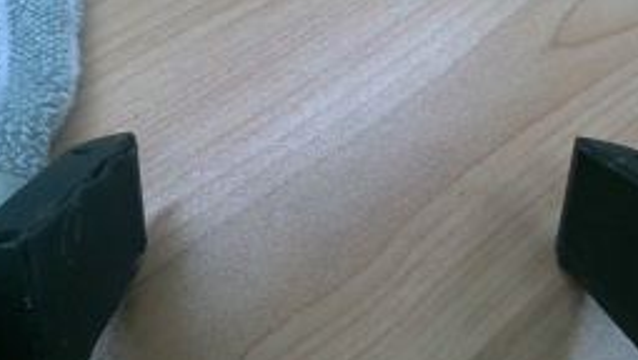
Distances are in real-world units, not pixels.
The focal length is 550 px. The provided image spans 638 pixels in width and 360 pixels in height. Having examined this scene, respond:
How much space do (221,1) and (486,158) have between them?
0.231ft

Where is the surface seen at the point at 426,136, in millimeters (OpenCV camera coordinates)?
(22, -9, 113)

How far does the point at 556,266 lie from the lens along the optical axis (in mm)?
103

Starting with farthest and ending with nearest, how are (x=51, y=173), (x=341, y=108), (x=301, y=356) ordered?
(x=341, y=108)
(x=301, y=356)
(x=51, y=173)

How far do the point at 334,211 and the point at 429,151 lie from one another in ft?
0.078

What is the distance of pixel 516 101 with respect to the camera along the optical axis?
0.118m

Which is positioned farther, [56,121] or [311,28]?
[311,28]

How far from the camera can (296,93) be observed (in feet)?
0.382

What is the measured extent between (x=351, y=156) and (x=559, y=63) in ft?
0.175

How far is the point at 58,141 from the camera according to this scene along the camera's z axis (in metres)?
0.109

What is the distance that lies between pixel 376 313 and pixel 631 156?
48mm

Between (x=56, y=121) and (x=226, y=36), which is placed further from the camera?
(x=226, y=36)

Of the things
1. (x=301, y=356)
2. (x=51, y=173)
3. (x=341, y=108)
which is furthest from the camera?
(x=341, y=108)

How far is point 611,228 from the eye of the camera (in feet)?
0.264

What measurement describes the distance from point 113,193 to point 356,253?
0.150 ft

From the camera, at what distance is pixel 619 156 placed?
81 mm

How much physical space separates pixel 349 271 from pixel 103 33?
3.04 inches

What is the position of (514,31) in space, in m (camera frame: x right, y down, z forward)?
(0.045, -0.035, 0.126)

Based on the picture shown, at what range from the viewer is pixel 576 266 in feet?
0.324

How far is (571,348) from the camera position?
0.320ft

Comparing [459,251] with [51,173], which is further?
[459,251]

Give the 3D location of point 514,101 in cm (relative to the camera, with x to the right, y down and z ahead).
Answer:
(4.2, -1.7, 11.8)

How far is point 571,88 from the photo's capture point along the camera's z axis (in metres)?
0.119
